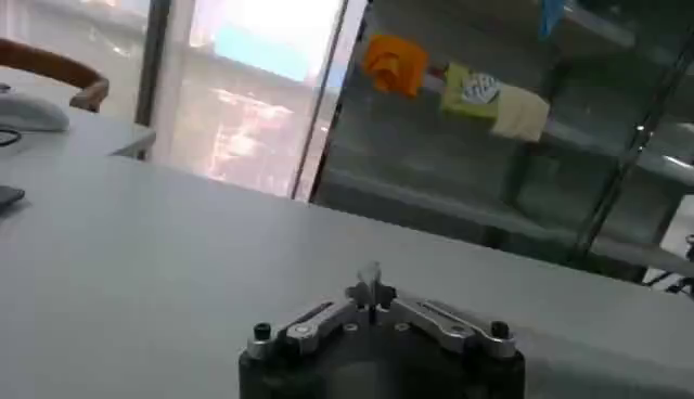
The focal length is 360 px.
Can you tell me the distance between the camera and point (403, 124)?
1486 millimetres

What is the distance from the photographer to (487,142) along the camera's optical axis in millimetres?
1565

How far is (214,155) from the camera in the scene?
1.634 metres

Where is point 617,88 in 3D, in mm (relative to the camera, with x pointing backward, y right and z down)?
(-1223, 929, -398)

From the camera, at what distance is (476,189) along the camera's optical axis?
161.0 cm

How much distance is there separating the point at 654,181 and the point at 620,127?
880 mm

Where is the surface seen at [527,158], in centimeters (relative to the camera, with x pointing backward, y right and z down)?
(-156.9, 79.0, -19.9)

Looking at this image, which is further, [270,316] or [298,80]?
[298,80]

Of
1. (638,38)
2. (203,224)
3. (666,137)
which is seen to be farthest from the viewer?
(666,137)

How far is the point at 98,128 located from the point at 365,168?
84.8cm

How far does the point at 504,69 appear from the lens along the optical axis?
1497 mm

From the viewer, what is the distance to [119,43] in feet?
4.820

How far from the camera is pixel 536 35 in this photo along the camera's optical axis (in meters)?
1.383

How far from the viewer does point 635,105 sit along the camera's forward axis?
1.146m

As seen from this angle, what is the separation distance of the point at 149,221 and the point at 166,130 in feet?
4.596

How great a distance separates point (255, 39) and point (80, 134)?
113.1 cm

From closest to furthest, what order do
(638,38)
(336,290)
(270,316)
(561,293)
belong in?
(270,316) → (336,290) → (561,293) → (638,38)

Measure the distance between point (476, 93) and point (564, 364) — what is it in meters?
0.916

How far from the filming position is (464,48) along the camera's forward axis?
1.446m

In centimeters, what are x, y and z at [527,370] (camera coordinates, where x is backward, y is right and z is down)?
(-33.0, 16.7, 15.4)

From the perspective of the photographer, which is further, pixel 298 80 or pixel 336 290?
pixel 298 80

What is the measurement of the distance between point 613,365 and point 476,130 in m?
1.282

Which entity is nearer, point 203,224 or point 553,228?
point 203,224
